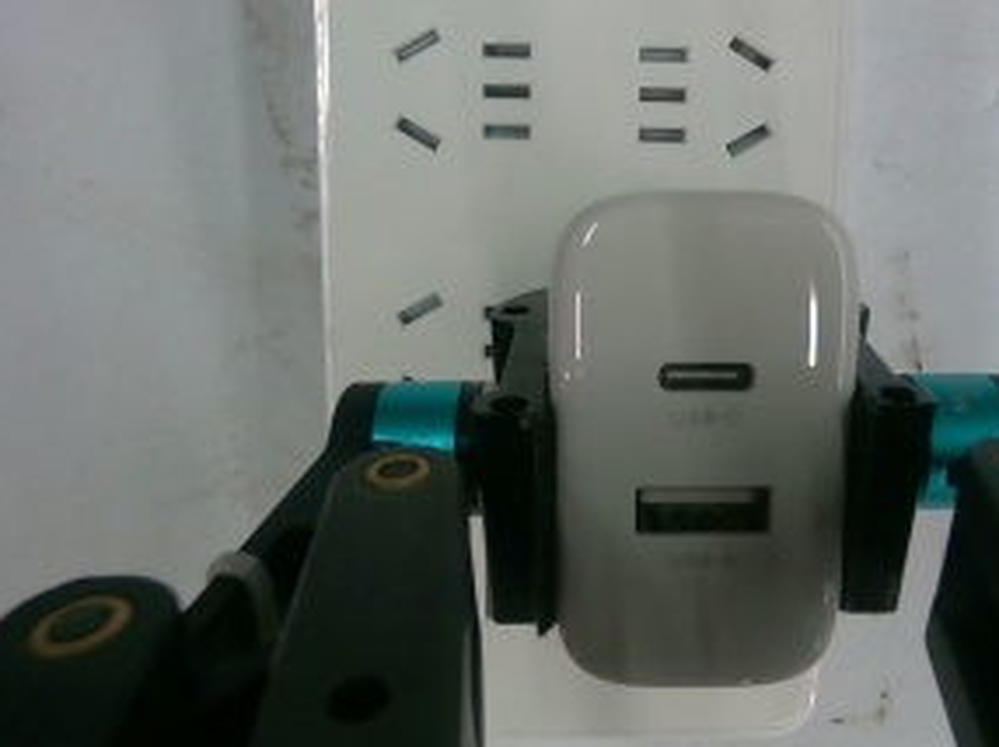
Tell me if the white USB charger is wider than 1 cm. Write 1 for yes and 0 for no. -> 1
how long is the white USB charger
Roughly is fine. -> 4 cm
